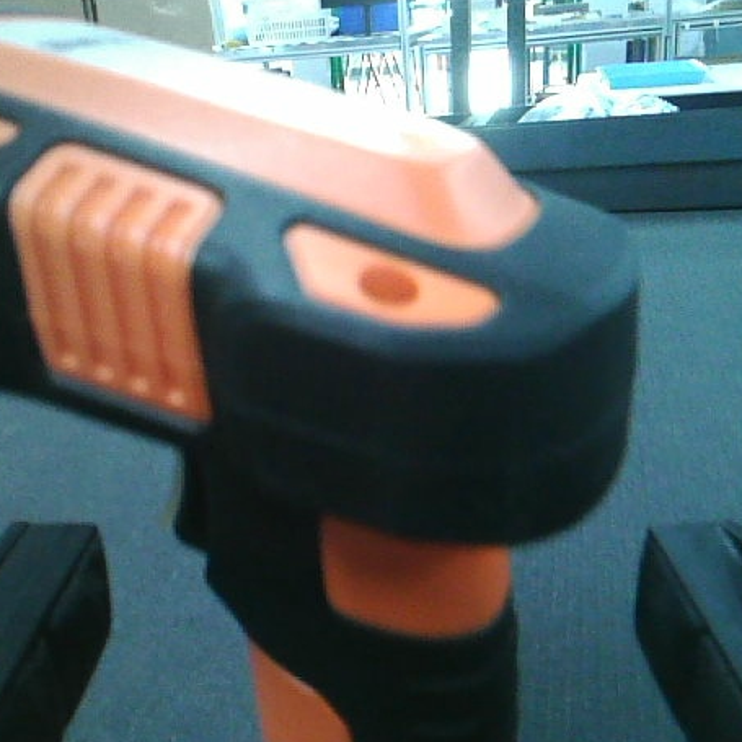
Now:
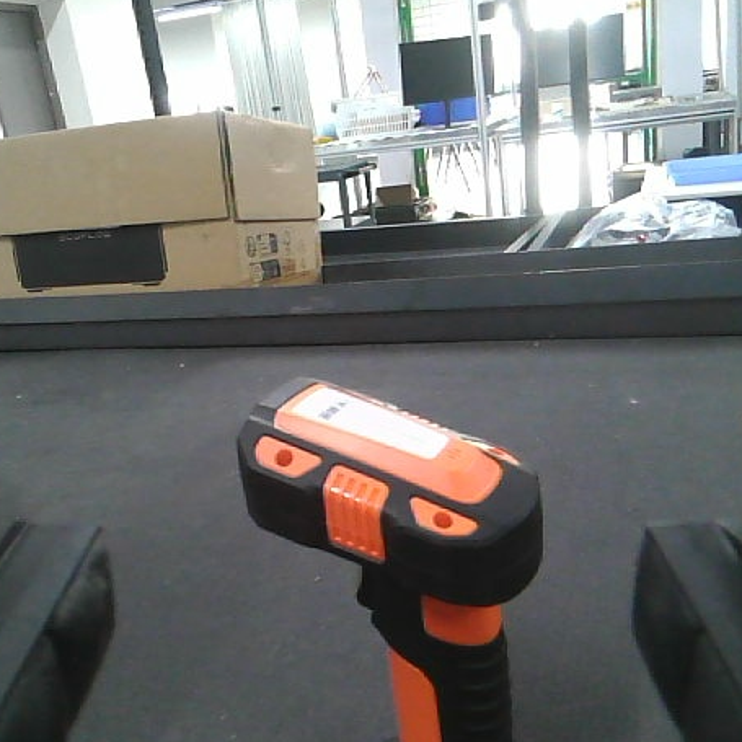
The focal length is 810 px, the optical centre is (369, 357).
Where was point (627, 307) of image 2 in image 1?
[587, 174]
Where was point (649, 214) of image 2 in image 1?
[590, 107]
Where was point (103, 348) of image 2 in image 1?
out of view
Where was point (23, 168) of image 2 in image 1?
out of view
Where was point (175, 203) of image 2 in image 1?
hidden
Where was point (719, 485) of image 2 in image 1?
[738, 369]
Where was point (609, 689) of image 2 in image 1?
[632, 668]
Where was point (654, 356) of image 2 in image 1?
[622, 230]
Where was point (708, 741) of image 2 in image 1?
on the gripper
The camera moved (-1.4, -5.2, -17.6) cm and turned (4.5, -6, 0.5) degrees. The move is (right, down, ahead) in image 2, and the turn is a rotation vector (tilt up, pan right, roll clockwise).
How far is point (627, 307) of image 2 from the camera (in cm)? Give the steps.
In image 1: (587, 174)
Lens distortion: small
Without the rotation = (587, 174) rotated by (-4.5, 6, -0.5) degrees = (676, 233)
Shift in y = 233 − 307 = -74 px
Pixels from centre = 233 − 357 = -124 px
Depth = (focal length × move down − pixels from centre × move ahead) ÷ shift = (810 × (-5.2) − (-124) × (-17.6)) ÷ (-74) = (-4212 − 2182.4) ÷ (-74) = -6394.4 ÷ (-74) = 86.4 cm
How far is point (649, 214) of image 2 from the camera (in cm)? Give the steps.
In image 1: (590, 107)
Lens distortion: small
Without the rotation = (590, 107) rotated by (-4.5, 6, -0.5) degrees = (676, 166)
Shift in y = 166 − 214 = -48 px
Pixels from centre = 166 − 357 = -191 px
Depth = (focal length × move down − pixels from centre × move ahead) ÷ shift = (810 × (-5.2) − (-191) × (-17.6)) ÷ (-48) = (-4212 − 3361.6) ÷ (-48) = -7573.6 ÷ (-48) = 157.8 cm
